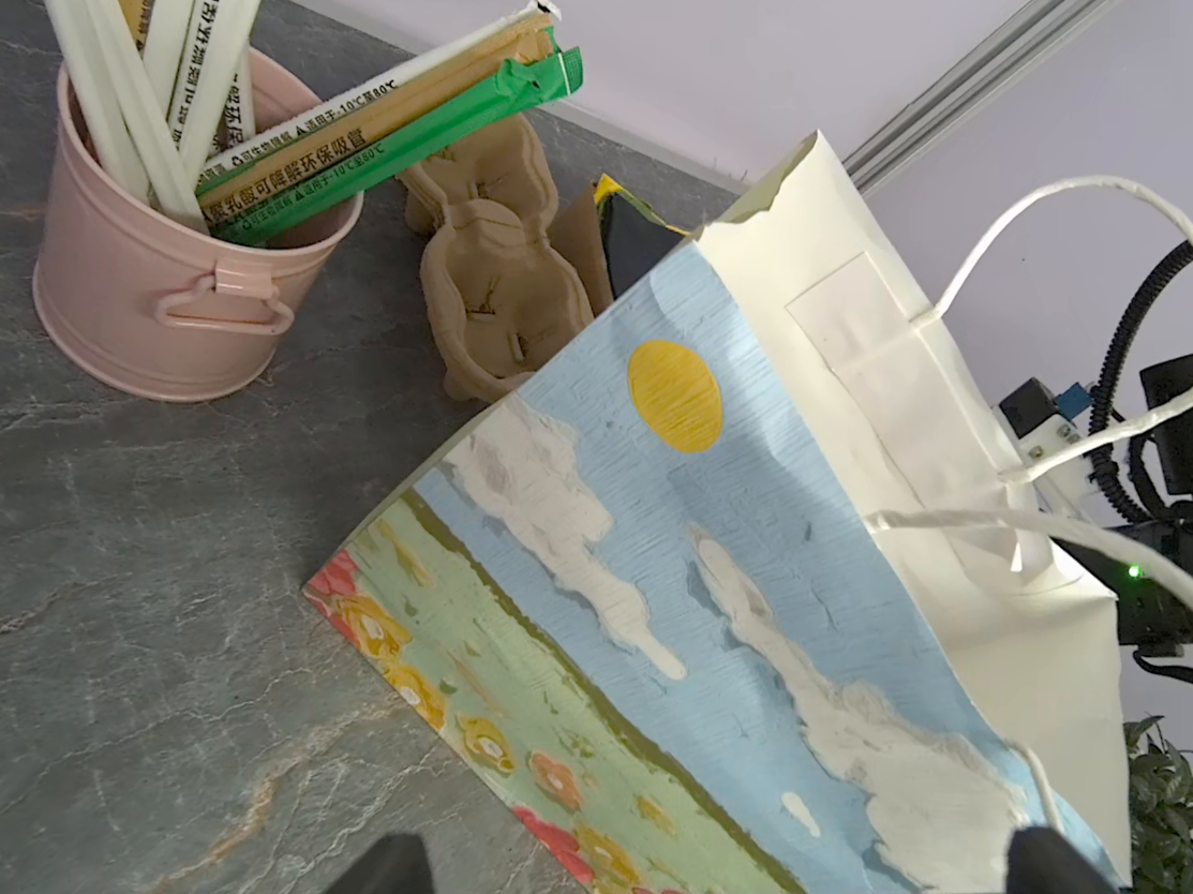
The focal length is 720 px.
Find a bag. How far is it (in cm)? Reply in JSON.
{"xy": [737, 691], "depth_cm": 23.8}
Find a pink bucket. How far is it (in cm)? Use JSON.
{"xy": [166, 307], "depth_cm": 26.3}
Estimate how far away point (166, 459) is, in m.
0.32
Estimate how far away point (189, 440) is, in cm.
32.5
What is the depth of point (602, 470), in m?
0.21
